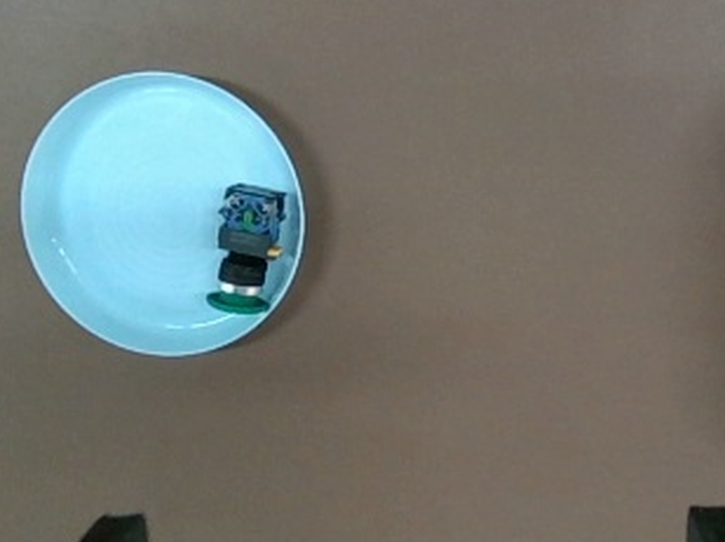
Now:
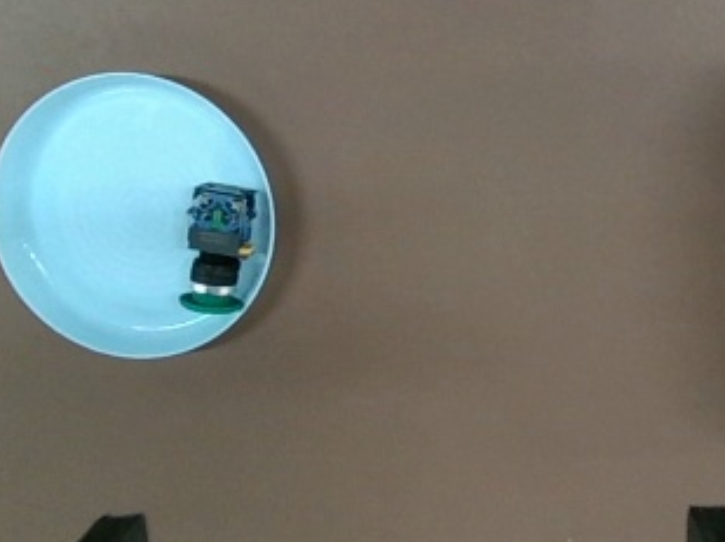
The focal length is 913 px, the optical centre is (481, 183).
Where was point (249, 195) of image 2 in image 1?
[280, 198]
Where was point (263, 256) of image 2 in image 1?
[291, 258]
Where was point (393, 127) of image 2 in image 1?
[423, 135]
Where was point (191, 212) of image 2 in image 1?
[222, 212]
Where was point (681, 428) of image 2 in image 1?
[698, 441]
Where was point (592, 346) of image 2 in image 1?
[613, 357]
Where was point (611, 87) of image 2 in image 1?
[640, 103]
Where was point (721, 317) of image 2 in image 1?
out of view
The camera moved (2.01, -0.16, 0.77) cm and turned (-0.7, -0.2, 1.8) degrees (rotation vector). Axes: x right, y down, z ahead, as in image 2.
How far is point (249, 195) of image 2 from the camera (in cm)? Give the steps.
Match in image 1: (280, 198)
Lens distortion: small
With the camera's turn undone = (280, 198) rotated by (0.7, 0.2, -1.8) degrees = (284, 193)
Shift in x = 284 - 249 = 35 px
Pixels from centre = 284 - 481 = -197 px
Depth = (focal length * move right - pixels from centre * move ahead) / shift = (913 * 2.01 - (-197) * 0.77) / 35 = (1835.13 - (-151.69)) / 35 = 1986.82 / 35 = 56.8 cm
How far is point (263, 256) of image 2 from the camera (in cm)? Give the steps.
Match in image 1: (291, 258)
Lens distortion: small
With the camera's turn undone = (291, 258) rotated by (0.7, 0.2, -1.8) degrees = (297, 253)
Shift in x = 297 - 263 = 34 px
Pixels from centre = 297 - 481 = -184 px
Depth = (focal length * move right - pixels from centre * move ahead) / shift = (913 * 2.01 - (-184) * 0.77) / 34 = (1835.13 - (-141.68)) / 34 = 1976.81 / 34 = 58.1 cm
